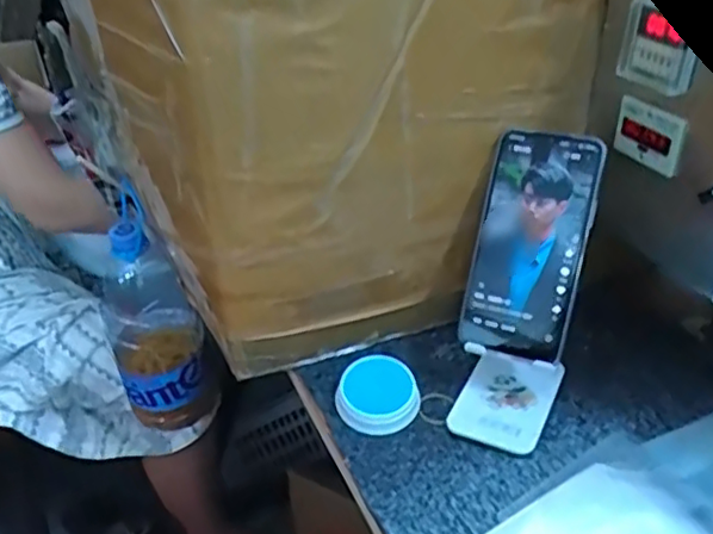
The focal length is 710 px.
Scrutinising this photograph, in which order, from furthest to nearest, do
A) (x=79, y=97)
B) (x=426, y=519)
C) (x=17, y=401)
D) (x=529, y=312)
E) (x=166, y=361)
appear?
(x=17, y=401) → (x=166, y=361) → (x=79, y=97) → (x=529, y=312) → (x=426, y=519)

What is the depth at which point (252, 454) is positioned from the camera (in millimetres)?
1253

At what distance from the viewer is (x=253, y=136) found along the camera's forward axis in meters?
0.494

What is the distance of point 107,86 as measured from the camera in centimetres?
57.9

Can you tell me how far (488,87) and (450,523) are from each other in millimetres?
304

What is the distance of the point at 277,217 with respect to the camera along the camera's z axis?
0.531 meters

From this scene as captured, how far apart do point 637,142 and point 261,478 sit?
995 millimetres

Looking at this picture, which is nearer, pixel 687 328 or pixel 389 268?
pixel 389 268

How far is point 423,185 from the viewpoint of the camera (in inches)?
21.24

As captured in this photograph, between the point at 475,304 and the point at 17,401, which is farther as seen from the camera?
the point at 17,401

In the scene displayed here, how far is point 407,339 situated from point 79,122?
14.17 inches

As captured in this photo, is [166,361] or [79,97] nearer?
[79,97]

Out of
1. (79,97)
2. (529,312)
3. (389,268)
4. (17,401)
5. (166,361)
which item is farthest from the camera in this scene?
(17,401)

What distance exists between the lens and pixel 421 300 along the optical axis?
594 millimetres

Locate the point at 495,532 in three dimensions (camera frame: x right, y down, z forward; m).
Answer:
(0.088, 0.168, 0.451)

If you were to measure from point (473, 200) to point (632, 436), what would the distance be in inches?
8.30

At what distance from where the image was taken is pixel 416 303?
595mm

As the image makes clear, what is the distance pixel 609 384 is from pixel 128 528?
948mm

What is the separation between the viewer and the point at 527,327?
514 mm

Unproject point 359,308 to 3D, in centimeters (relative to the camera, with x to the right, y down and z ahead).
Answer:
(0.2, 3.4, 58.4)

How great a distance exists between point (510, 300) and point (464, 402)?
0.288 ft

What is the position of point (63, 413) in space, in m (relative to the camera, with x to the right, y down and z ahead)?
(-0.399, 0.199, 0.968)

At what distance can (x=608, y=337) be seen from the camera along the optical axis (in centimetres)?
62.8
